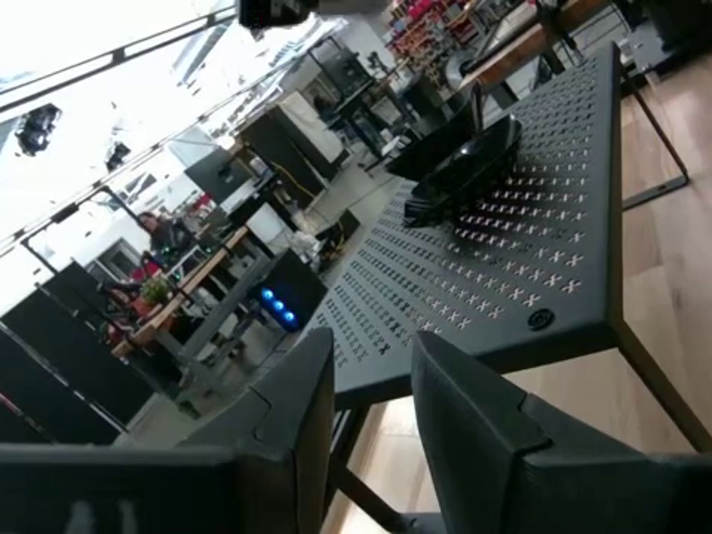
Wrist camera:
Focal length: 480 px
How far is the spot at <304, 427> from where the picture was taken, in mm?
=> 63 mm
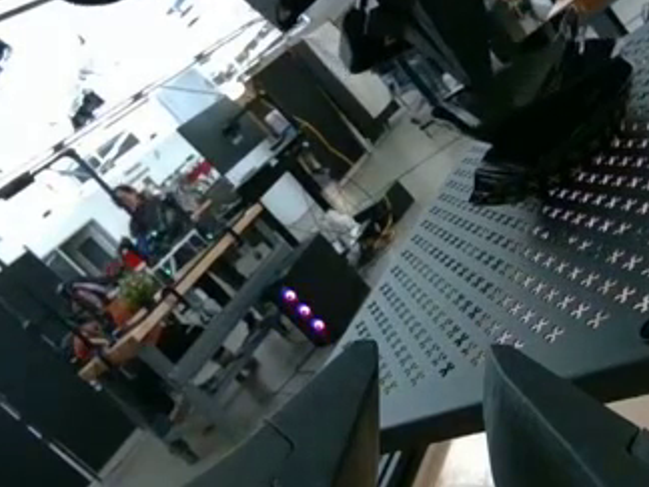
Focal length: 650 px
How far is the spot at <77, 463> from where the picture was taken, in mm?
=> 3807 mm
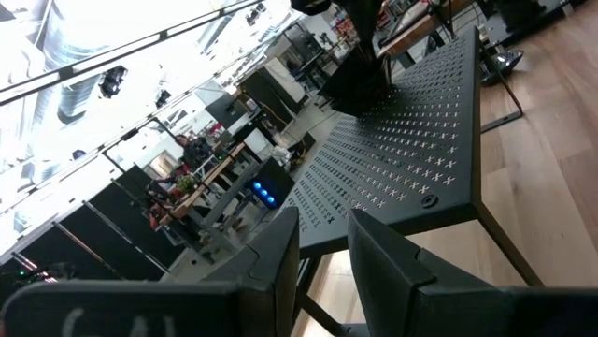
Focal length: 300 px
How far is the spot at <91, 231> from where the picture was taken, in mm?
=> 3324 mm
